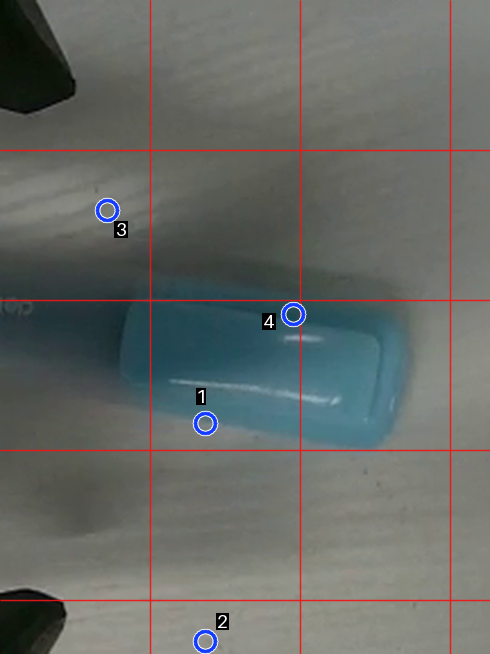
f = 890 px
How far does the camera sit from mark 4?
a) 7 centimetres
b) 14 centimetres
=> b
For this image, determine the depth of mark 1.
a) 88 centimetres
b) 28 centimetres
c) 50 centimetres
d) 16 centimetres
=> d
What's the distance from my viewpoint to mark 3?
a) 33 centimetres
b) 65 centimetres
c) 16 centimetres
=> c
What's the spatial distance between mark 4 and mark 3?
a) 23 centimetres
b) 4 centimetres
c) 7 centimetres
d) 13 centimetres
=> b
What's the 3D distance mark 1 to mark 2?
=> 4 centimetres
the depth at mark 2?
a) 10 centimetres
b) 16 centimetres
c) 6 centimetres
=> b
